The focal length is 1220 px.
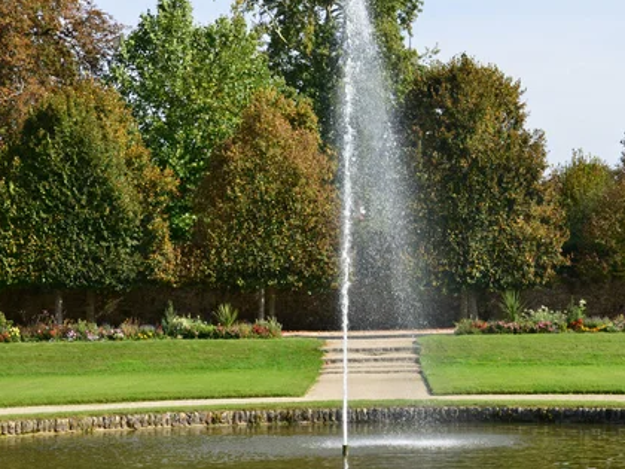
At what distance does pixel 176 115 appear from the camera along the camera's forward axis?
4671 cm

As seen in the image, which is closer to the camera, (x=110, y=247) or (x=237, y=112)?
(x=110, y=247)

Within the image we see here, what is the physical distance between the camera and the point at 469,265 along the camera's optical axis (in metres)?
39.1

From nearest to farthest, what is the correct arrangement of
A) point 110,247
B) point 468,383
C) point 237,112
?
1. point 468,383
2. point 110,247
3. point 237,112

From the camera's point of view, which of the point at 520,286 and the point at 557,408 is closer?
the point at 557,408

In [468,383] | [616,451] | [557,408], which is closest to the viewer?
[616,451]

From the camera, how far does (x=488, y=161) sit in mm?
38853

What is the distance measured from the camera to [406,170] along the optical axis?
39.3m

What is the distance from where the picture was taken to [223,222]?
39696mm

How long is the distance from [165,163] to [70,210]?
8.12 metres

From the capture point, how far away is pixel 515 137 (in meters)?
38.9

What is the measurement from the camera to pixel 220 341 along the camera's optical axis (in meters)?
31.7

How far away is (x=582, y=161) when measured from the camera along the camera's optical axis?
55.8 m

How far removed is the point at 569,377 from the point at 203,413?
27.9 ft

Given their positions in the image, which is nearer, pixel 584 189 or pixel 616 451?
pixel 616 451

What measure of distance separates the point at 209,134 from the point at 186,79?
92.3 inches

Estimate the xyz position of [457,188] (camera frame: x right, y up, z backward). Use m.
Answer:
(4.65, 1.48, -39.12)

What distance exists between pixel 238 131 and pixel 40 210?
275 inches

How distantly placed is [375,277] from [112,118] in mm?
10214

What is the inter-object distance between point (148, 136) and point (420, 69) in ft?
39.5

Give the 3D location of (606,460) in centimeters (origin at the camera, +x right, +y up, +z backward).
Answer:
(397, -305, -1638)

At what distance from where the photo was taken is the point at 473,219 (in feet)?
128

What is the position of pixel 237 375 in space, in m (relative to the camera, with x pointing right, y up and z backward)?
(-1.70, -3.19, -27.65)
